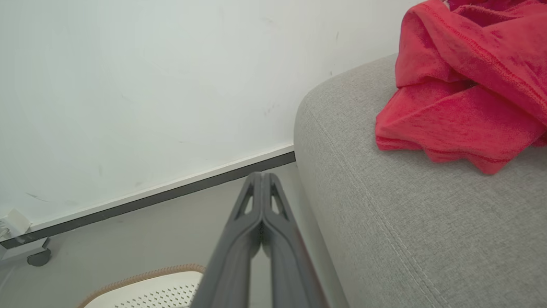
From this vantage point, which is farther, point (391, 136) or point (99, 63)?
point (99, 63)

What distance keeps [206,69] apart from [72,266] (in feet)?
2.397

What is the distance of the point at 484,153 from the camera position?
0.196 metres

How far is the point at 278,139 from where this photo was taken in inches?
31.93

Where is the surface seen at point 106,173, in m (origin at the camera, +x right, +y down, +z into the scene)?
(-0.537, 0.061, 0.787)

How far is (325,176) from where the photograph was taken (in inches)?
13.24

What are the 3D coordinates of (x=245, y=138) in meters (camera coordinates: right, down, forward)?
(-0.091, -0.049, 0.792)

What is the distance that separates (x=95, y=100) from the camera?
0.666m

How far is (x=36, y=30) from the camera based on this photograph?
0.563 meters

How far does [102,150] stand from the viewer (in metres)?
0.745

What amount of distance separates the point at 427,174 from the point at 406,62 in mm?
109

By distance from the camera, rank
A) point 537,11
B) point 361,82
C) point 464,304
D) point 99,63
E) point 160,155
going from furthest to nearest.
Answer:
1. point 160,155
2. point 99,63
3. point 361,82
4. point 537,11
5. point 464,304

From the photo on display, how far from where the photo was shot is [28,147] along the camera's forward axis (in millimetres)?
705

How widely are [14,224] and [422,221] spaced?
3.860 feet

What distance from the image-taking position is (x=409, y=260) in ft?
0.649

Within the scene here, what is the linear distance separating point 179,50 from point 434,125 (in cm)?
60.7

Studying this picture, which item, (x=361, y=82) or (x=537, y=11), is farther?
(x=361, y=82)

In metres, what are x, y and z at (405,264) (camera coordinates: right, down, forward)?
(0.104, 0.087, 0.199)

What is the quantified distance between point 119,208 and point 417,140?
3.105ft

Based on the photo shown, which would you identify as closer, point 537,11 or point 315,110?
point 537,11

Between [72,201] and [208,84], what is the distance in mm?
636

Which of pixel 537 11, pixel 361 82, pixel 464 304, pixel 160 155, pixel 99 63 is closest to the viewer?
pixel 464 304

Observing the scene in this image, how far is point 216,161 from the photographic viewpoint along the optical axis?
82.1cm
